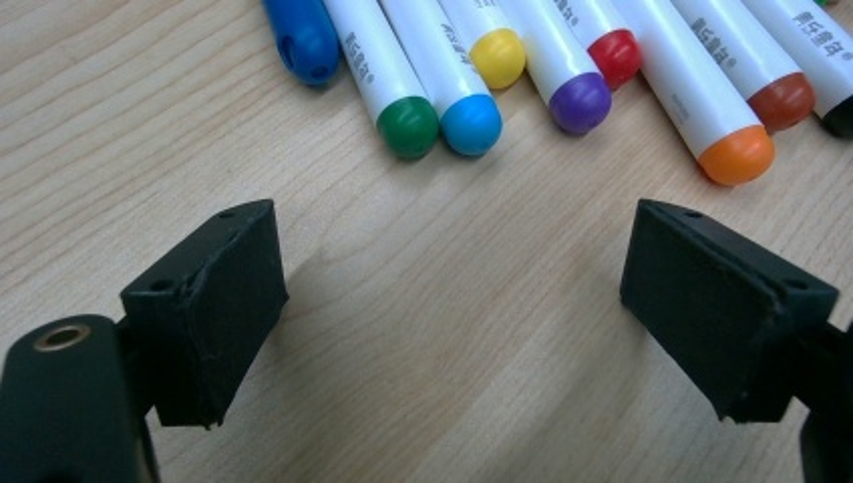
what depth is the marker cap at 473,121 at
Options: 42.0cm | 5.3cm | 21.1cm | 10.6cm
10.6cm
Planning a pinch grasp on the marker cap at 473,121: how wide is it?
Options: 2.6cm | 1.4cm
1.4cm
